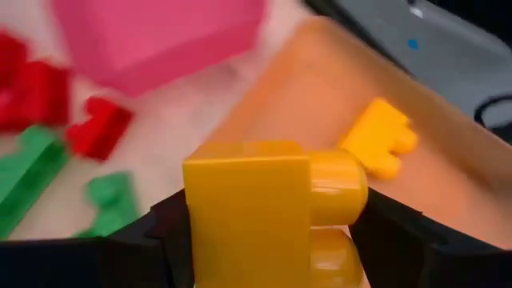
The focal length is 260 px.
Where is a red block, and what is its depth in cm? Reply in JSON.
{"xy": [93, 136], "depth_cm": 24.9}
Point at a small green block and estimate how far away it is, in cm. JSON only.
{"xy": [30, 167], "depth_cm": 24.5}
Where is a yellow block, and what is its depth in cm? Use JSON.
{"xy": [381, 135], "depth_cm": 25.2}
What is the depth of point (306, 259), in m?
0.083
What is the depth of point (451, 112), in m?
0.216
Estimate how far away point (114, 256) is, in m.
0.044
